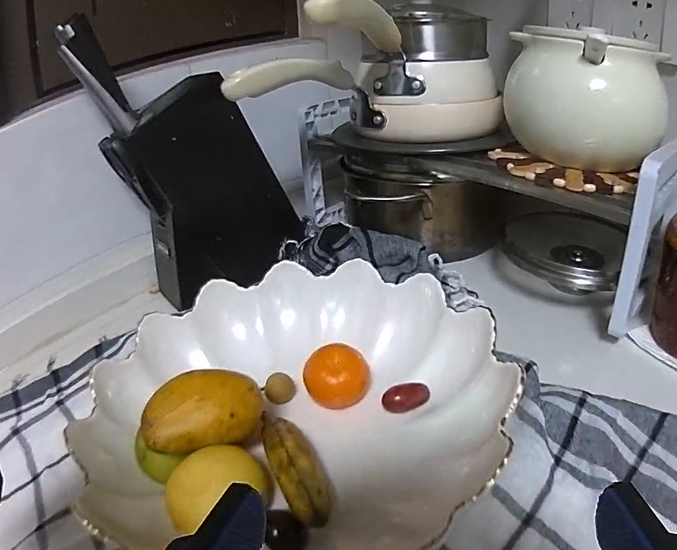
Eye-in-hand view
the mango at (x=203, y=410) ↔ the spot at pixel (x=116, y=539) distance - 3.4 inches
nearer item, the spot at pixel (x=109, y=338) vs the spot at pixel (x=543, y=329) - the spot at pixel (x=543, y=329)
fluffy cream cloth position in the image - fluffy cream cloth not visible
